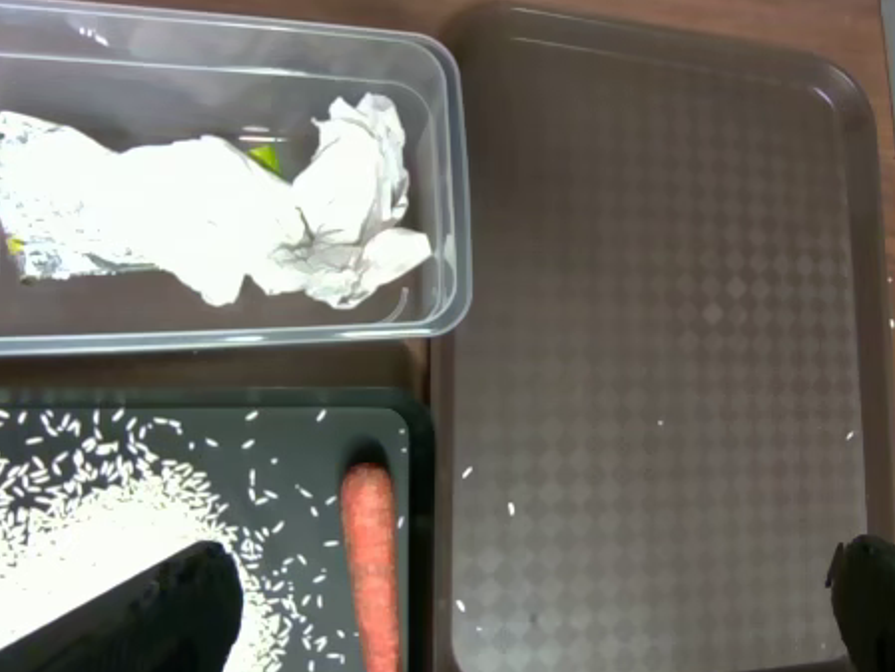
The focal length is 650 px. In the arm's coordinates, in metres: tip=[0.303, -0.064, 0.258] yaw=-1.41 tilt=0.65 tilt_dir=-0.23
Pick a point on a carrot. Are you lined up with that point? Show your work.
Carrot: pixel (369, 485)
Where the gripper would land, going straight down: (392, 474)
Gap right in the picture ≈ -0.012 m
Gap up in the picture ≈ -0.005 m
Picture right, in the arm's axes = (cos(yaw), sin(yaw)) = (cos(-1.41), sin(-1.41)) = (0.160, -0.987)
Picture up, in the arm's axes = (-sin(yaw), cos(yaw)) = (0.987, 0.160)
Move = gap right × picture right + gap up × picture up = -0.012 × (0.160, -0.987) + (-0.005) × (0.987, 0.160) = (-0.007, 0.011) m
Goal = tip + move = (0.303, -0.064) + (-0.007, 0.011) = (0.296, -0.053) m
Distance to move = √((-0.007)² + 0.011²) = 0.013 m
Lined up (within 0.02 m)? 0.013 < 0.02, so yes
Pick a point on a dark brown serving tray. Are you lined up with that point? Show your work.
Dark brown serving tray: pixel (660, 365)
Where the gripper would land, going straight down: (392, 474)
Gap right in the picture ≈ 0.161 m
Gap up in the picture ≈ 0.064 m
Picture right, in the arm's axes = (cos(yaw), sin(yaw)) = (cos(-1.41), sin(-1.41)) = (0.160, -0.987)
Picture up, in the arm's axes = (-sin(yaw), cos(yaw)) = (0.987, 0.160)
Move = gap right × picture right + gap up × picture up = 0.161 × (0.160, -0.987) + 0.064 × (0.987, 0.160) = (0.089, -0.149) m
Goal = tip + move = (0.303, -0.064) + (0.089, -0.149) = (0.392, -0.213) m
Distance to move = √(0.089² + (-0.149)²) = 0.174 m
Lined up (within 0.02 m)? 0.174 ≥ 0.02, so no
